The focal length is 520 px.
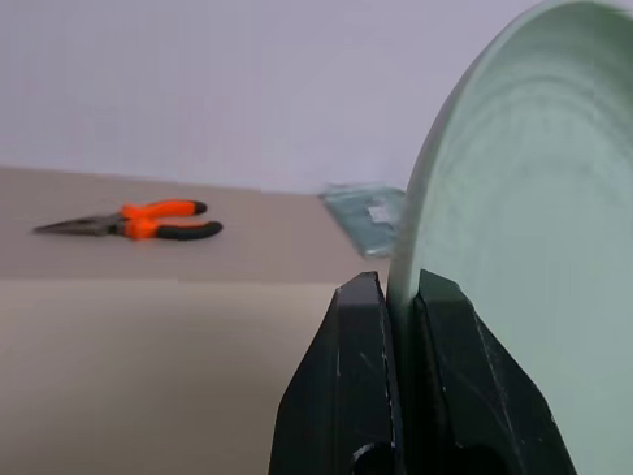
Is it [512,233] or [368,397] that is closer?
[368,397]

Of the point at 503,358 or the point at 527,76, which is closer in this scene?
the point at 503,358

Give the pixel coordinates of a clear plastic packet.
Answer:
(363, 207)

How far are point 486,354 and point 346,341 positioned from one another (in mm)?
19

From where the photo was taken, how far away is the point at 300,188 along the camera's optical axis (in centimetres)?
67.5

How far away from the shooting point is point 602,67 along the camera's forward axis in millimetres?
151

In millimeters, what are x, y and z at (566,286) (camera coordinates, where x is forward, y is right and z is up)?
(147, 74, -15)

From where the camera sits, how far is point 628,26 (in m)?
0.145

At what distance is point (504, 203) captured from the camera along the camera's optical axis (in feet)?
0.434

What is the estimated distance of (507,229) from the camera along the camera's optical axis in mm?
133

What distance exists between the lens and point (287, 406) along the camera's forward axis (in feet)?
0.211

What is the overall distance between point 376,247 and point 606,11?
1.463 ft

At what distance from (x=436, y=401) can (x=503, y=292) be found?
74mm

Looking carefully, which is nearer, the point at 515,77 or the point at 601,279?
the point at 515,77

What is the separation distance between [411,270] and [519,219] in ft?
0.222

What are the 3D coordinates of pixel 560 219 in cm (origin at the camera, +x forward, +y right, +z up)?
(14.7, 7.2, 0.5)

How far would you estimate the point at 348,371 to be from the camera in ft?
0.218

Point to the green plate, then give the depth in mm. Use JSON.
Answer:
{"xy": [579, 292], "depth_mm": 151}

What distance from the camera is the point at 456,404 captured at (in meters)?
0.063
